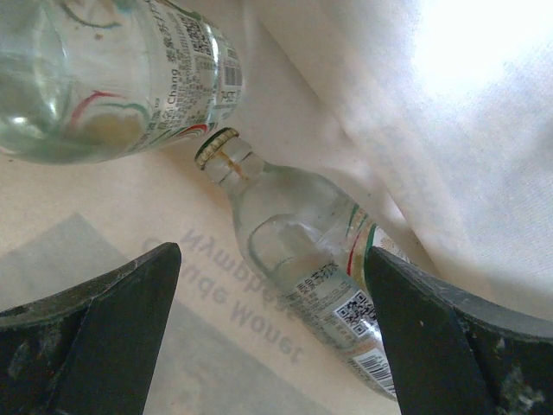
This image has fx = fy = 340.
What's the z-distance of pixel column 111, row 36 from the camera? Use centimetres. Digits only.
9.7
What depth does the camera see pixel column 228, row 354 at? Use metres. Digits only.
0.184
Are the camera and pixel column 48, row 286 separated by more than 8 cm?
yes
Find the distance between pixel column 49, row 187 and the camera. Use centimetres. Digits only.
15.4
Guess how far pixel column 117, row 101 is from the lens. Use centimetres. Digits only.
10.2
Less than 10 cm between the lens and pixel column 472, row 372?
yes
